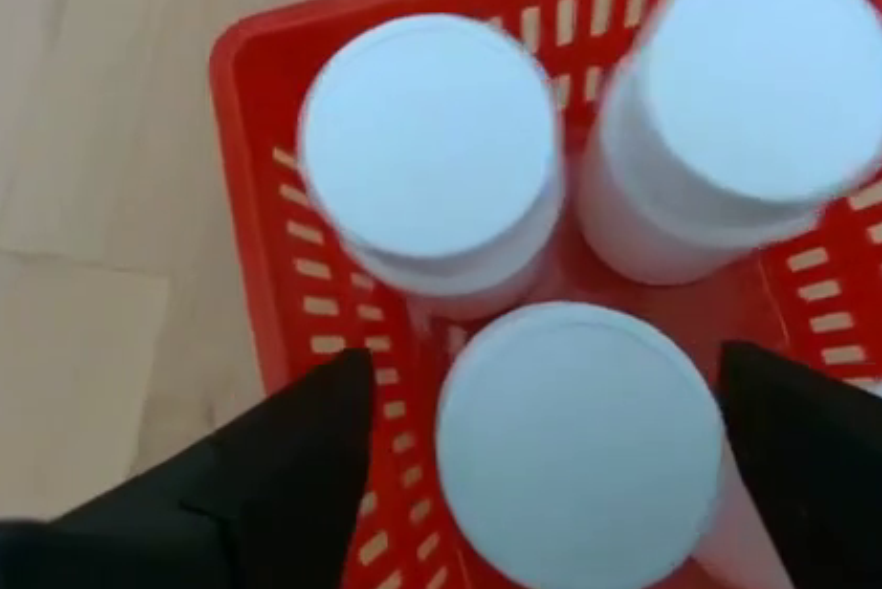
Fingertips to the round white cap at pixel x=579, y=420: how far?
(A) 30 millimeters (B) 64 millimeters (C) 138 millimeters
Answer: (A) 30 millimeters
